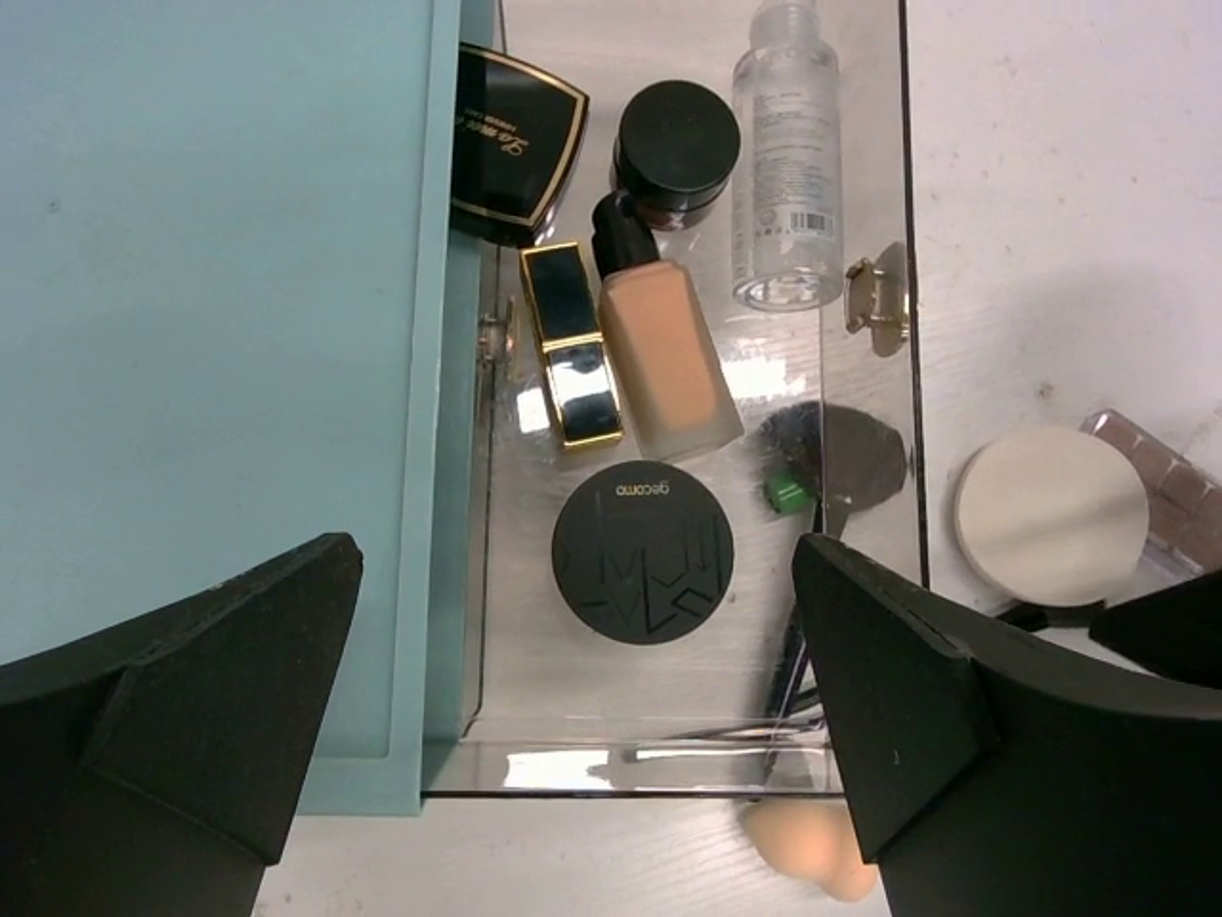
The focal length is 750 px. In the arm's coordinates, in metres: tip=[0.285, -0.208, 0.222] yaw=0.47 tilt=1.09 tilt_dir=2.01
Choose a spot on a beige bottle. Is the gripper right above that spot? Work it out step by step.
Beige bottle: pixel (659, 342)
Going straight down, the gripper lands at: (581, 578)
Error right in the image ~ 0.028 m
Error up in the image ~ 0.081 m
Image right, in the arm's axes = (cos(yaw), sin(yaw)) = (cos(0.47), sin(0.47)) = (0.892, 0.453)
Image up, in the arm's axes = (-sin(yaw), cos(yaw)) = (-0.453, 0.892)
Move = error right * image right + error up * image up = 0.028 * (0.892, 0.453) + 0.081 * (-0.453, 0.892) = (-0.012, 0.085) m
Target = tip + move = (0.285, -0.208) + (-0.012, 0.085) = (0.273, -0.123) m
Distance to move = sqrt((-0.012)**2 + 0.085**2) = 0.086 m
Lined up (within 0.02 m)? 0.086 >= 0.02, so no
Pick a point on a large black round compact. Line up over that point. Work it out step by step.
Large black round compact: pixel (642, 543)
Going straight down, the gripper lands at: (581, 578)
Error right in the image ~ 0.021 m
Error up in the image ~ 0.012 m
Image right, in the arm's axes = (cos(yaw), sin(yaw)) = (cos(0.47), sin(0.47)) = (0.892, 0.453)
Image up, in the arm's axes = (-sin(yaw), cos(yaw)) = (-0.453, 0.892)
Move = error right * image right + error up * image up = 0.021 * (0.892, 0.453) + 0.012 * (-0.453, 0.892) = (0.013, 0.020) m
Target = tip + move = (0.285, -0.208) + (0.013, 0.020) = (0.298, -0.188) m
Distance to move = sqrt(0.013**2 + 0.020**2) = 0.024 m
Lined up to begin with (within 0.02 m)? 0.024 >= 0.02, so no
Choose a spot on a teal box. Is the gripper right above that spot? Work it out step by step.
Teal box: pixel (239, 310)
Going straight down, the gripper lands at: (581, 578)
Error right in the image ~ -0.097 m
Error up in the image ~ 0.073 m
Image right, in the arm's axes = (cos(yaw), sin(yaw)) = (cos(0.47), sin(0.47)) = (0.892, 0.453)
Image up, in the arm's axes = (-sin(yaw), cos(yaw)) = (-0.453, 0.892)
Move = error right * image right + error up * image up = -0.097 * (0.892, 0.453) + 0.073 * (-0.453, 0.892) = (-0.120, 0.021) m
Target = tip + move = (0.285, -0.208) + (-0.120, 0.021) = (0.165, -0.187) m
Distance to move = sqrt((-0.120)**2 + 0.021**2) = 0.122 m
Lined up (within 0.02 m)? 0.122 >= 0.02, so no
